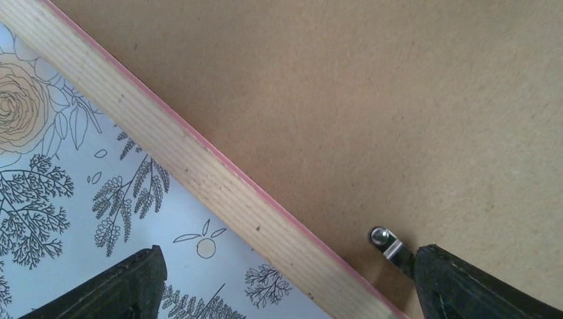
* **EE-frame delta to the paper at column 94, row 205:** left by 3.2 inches, up by 0.1 inches, forward by 1.0 inches
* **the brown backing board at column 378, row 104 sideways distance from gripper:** right by 1.3 inches
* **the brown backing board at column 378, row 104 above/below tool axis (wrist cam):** up by 1.8 inches
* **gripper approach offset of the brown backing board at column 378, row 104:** 1.3 inches
